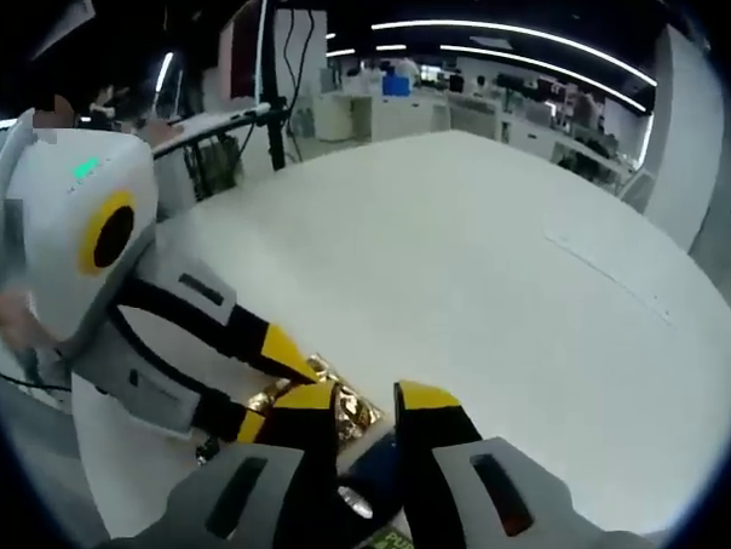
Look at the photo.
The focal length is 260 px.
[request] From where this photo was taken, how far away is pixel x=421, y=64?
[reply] About 345.7 centimeters.
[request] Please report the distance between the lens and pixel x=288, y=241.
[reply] About 27.7 centimeters.
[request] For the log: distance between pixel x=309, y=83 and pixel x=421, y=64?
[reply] About 213.4 centimeters.
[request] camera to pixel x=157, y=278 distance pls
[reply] About 9.4 centimeters.
